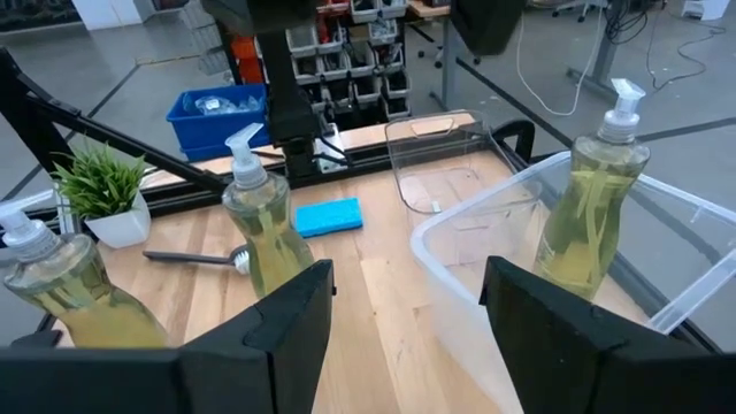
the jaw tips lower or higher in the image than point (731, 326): higher
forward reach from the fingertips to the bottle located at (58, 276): 15 cm
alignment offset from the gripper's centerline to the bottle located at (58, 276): 26 cm left / 10 cm down
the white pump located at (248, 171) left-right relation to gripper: left
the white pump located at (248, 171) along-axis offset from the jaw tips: 22 cm
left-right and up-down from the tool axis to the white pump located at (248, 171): 12 cm left / 3 cm down
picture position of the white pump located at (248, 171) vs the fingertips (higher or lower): higher
